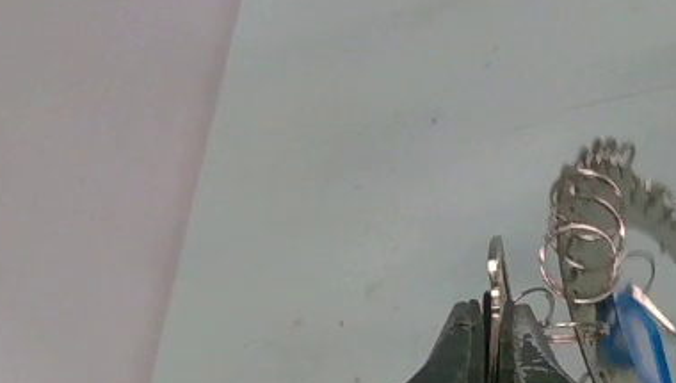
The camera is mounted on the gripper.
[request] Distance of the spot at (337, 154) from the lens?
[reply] Somewhere near 634 millimetres.
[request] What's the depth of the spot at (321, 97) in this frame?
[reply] Depth: 675 millimetres.
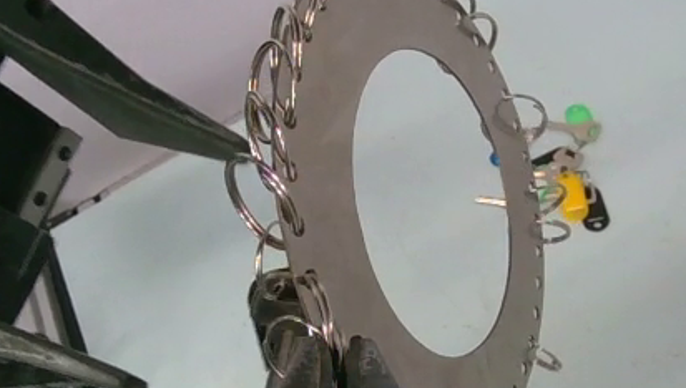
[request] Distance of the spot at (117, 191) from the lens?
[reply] Somewhere near 800 millimetres.
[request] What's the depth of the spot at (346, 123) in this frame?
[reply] Depth: 168 millimetres.
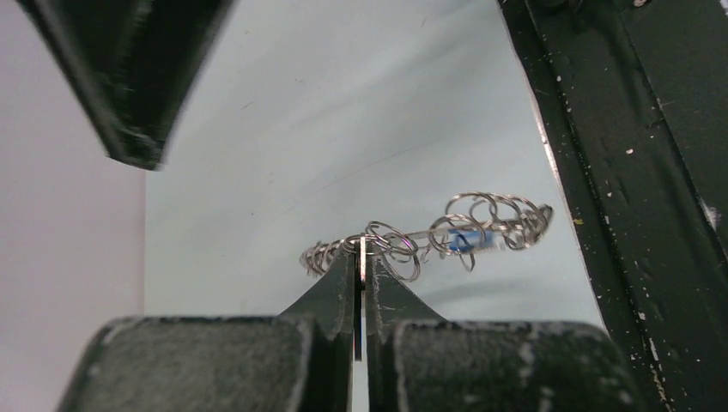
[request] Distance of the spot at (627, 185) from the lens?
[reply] Somewhere near 295 millimetres.
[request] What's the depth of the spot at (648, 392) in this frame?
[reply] Depth: 272 millimetres.
